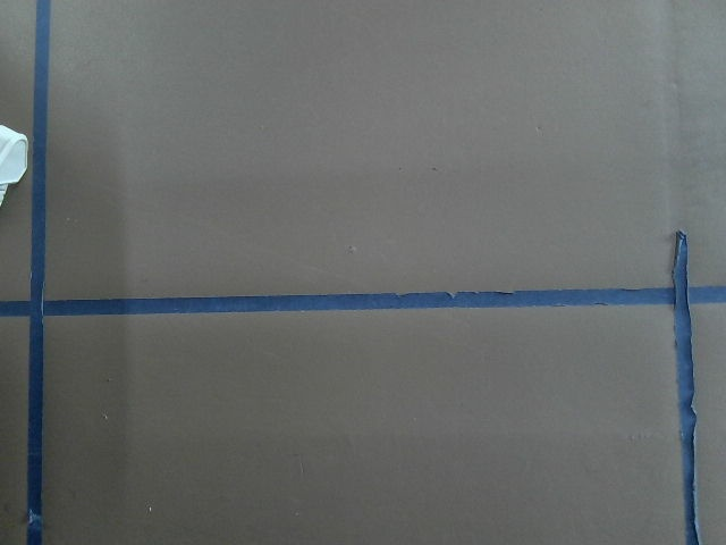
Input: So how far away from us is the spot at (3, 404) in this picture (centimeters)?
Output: 33.9
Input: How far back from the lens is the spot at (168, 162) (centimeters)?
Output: 34.1
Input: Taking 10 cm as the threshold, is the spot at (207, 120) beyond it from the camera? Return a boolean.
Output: true
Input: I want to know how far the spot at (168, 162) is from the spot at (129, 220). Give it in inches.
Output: 1.8
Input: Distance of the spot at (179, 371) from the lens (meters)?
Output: 0.332
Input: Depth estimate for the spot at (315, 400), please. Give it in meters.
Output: 0.324
